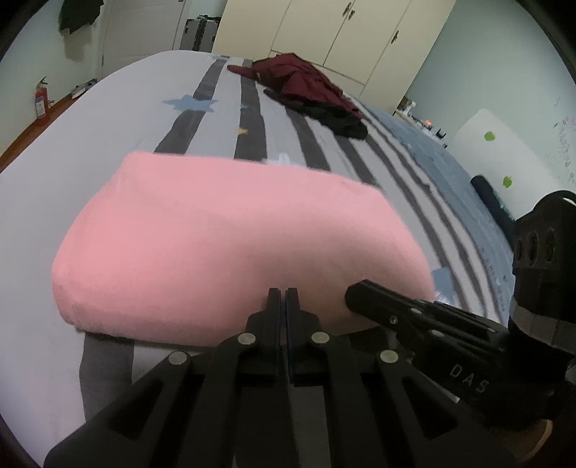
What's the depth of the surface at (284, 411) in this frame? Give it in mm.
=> about 112 mm
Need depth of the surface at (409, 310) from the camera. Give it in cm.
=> about 9.9 cm
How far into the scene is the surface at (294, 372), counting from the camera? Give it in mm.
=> about 63 mm
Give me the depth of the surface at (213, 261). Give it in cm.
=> about 12.3 cm
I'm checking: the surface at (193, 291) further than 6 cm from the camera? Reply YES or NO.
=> YES
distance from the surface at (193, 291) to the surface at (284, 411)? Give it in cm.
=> about 9.7 cm
